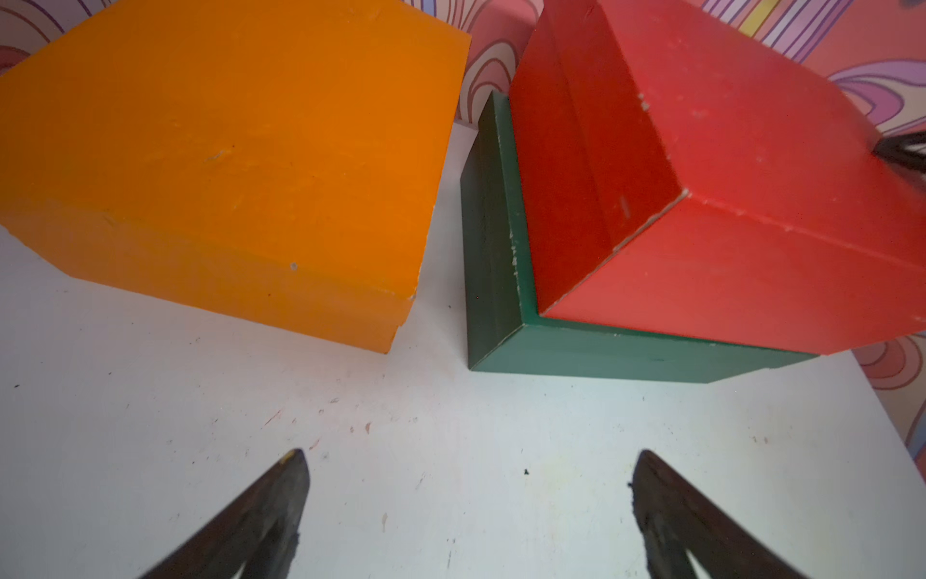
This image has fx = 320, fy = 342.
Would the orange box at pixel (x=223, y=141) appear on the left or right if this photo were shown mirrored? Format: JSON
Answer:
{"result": "right"}
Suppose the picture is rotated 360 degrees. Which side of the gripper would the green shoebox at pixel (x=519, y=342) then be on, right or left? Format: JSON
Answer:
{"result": "right"}
